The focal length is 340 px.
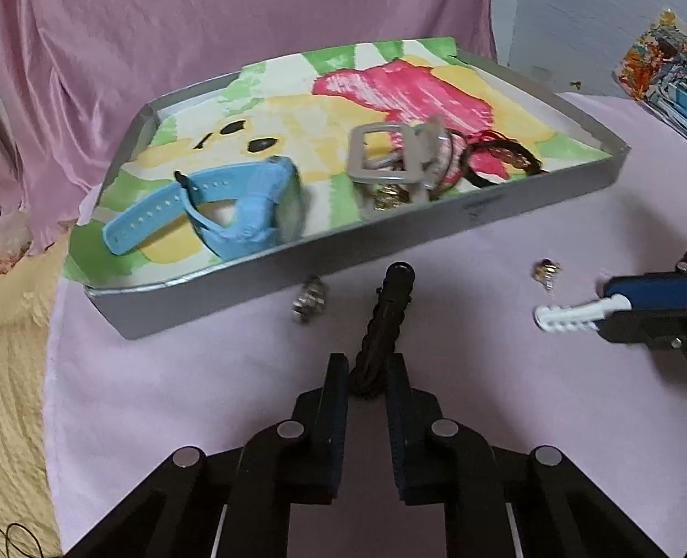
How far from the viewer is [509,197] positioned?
152 millimetres

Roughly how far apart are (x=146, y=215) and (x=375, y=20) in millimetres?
979

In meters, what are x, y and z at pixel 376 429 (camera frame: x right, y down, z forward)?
(0.011, 0.054, 0.113)

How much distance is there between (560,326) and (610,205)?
131mm

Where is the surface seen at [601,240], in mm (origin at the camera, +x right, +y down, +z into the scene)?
(158, -24, 164)

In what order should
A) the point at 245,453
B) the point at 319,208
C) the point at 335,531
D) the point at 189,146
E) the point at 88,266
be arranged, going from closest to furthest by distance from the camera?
the point at 245,453 < the point at 335,531 < the point at 88,266 < the point at 319,208 < the point at 189,146

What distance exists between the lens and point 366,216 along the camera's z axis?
17.1cm

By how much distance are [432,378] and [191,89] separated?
32.2 centimetres

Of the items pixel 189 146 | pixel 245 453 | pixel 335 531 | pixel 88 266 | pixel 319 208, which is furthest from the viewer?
pixel 189 146

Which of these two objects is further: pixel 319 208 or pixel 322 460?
pixel 319 208

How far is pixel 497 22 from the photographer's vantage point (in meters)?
0.951

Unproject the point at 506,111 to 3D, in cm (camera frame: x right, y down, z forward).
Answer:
(14.9, -15.7, 26.1)

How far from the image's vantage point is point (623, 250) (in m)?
0.158

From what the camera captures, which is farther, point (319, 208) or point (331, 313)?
point (319, 208)

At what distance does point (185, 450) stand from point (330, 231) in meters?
0.090

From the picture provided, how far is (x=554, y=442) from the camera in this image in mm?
101

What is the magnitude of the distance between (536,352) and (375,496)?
8.8 cm

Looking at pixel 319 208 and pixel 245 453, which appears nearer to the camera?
pixel 245 453

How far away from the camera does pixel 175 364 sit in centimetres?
13.1

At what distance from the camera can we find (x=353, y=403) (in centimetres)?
12.0

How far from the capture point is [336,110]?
26.3 centimetres

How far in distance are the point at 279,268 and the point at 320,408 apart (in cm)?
6.3

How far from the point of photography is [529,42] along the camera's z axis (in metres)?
0.971
